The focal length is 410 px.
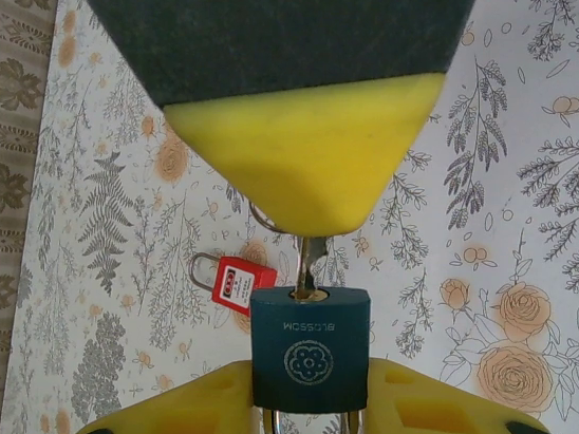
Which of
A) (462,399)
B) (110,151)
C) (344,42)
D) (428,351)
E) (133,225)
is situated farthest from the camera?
(110,151)

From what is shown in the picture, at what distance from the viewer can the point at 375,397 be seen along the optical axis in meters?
0.071

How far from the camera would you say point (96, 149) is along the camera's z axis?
1.589 feet

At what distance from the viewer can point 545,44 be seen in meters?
0.241

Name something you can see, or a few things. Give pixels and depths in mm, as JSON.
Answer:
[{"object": "key", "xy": [307, 262], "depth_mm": 84}, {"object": "dark teal padlock", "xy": [310, 346], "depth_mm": 81}]

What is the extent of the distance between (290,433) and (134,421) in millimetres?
274

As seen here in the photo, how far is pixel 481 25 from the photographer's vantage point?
0.262 m

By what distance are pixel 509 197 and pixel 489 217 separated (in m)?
0.016

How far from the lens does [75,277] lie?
18.98 inches

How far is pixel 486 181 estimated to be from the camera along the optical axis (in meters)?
0.251

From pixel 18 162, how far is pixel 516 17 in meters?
0.613

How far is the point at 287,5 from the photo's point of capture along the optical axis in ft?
0.149

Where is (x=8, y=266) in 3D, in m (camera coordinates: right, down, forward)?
(-0.392, 0.070, 0.579)

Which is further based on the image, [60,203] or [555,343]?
[60,203]

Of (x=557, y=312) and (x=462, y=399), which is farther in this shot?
(x=557, y=312)

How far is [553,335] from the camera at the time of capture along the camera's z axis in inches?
8.77

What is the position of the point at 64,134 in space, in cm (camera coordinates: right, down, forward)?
(-28.2, -10.3, 52.6)

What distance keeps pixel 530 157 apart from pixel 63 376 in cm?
51.9
